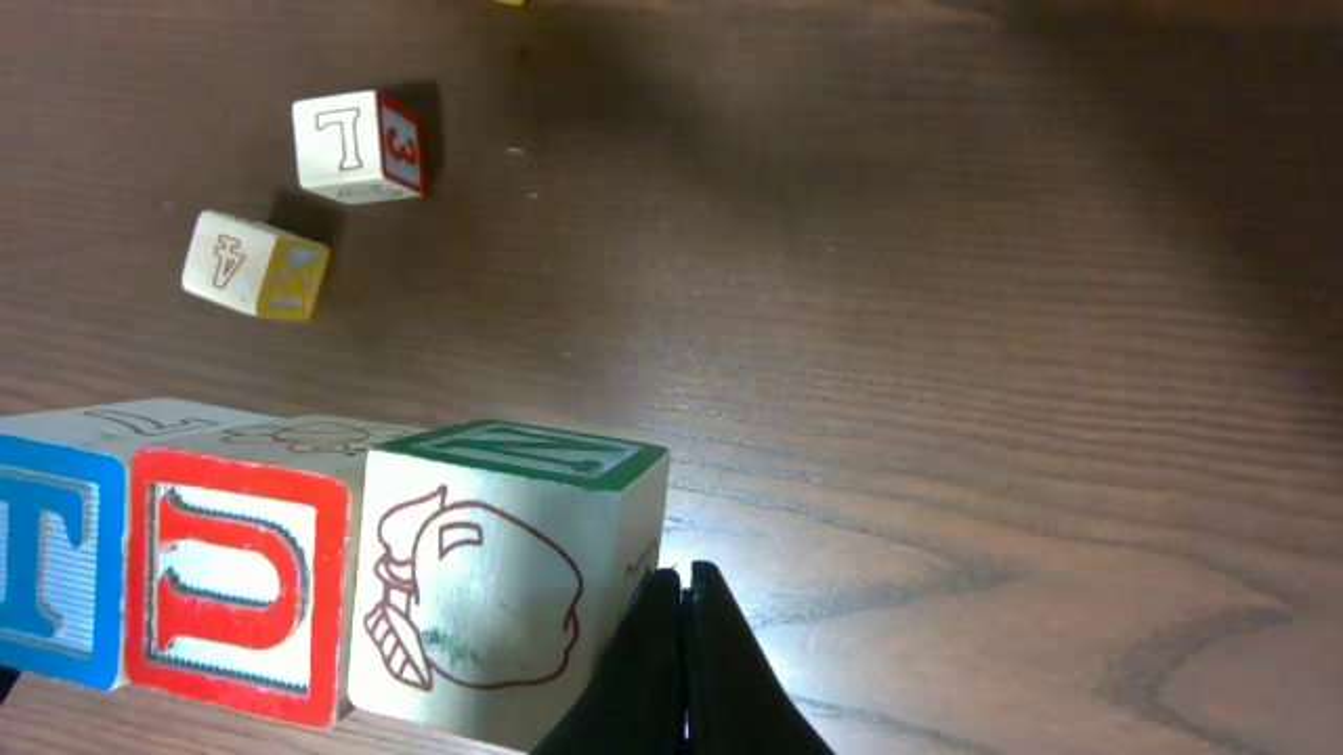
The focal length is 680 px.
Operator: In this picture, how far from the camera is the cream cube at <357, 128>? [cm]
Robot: Approximately 21.9 cm
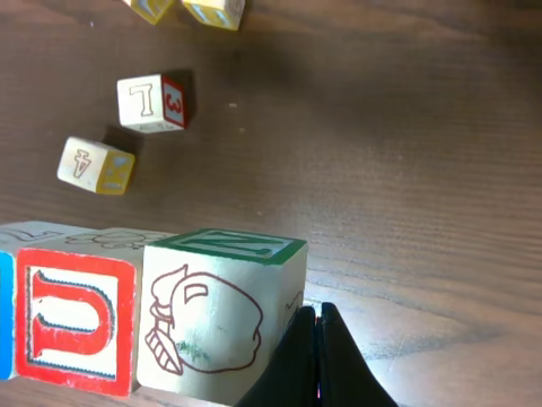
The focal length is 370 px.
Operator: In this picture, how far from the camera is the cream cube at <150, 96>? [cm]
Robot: Approximately 22.6 cm
